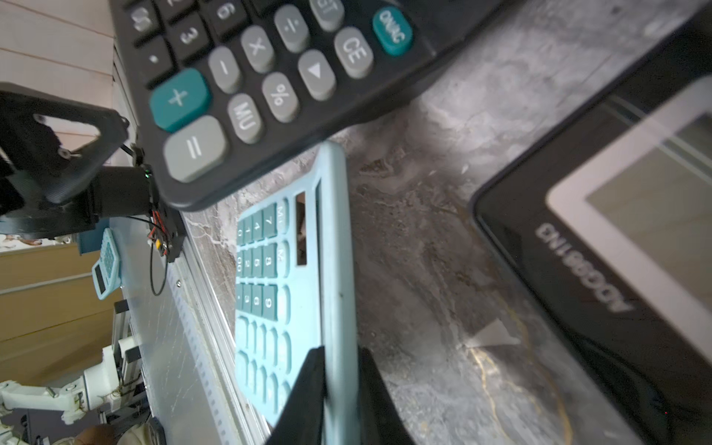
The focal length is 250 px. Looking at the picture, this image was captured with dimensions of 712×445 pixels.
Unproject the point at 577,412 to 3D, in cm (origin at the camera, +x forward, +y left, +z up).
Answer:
(8.2, -7.8, -6.0)

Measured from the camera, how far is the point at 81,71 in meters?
0.449

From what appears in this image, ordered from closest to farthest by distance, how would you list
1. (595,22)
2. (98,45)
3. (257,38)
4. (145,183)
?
(595,22) < (257,38) < (145,183) < (98,45)

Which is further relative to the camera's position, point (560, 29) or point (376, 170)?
point (376, 170)

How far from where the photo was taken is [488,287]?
9.5 centimetres

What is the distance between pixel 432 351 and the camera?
113 millimetres

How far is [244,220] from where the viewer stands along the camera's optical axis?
0.553 ft

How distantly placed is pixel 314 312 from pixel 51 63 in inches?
25.39

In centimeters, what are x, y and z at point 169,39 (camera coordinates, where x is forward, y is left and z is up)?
(9.8, 6.8, 6.6)

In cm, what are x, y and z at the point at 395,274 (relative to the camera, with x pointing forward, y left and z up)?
(12.1, -2.6, -2.5)

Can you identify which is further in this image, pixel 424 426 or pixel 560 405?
pixel 424 426

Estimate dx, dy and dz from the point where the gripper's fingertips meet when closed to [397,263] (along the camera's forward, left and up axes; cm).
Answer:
(2.5, -2.6, 3.1)

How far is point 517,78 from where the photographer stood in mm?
82

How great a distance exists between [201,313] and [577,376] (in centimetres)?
33.8

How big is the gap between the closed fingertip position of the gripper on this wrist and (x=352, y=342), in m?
0.024

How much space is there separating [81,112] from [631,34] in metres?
0.228

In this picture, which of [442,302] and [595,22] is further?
[442,302]

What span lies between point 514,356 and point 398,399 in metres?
0.063

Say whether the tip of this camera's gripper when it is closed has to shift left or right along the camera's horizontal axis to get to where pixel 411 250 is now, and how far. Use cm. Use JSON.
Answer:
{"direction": "right", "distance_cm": 3.1}

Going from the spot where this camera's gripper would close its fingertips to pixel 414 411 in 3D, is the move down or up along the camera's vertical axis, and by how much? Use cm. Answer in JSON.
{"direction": "down", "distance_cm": 3.8}

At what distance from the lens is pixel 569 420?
0.084 meters

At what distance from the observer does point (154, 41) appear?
98 mm

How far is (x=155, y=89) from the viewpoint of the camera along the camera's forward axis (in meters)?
0.096

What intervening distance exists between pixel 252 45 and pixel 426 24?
6.1cm

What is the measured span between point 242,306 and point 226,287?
0.328ft

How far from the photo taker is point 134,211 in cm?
31.4

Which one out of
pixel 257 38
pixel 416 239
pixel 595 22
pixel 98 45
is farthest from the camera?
pixel 98 45
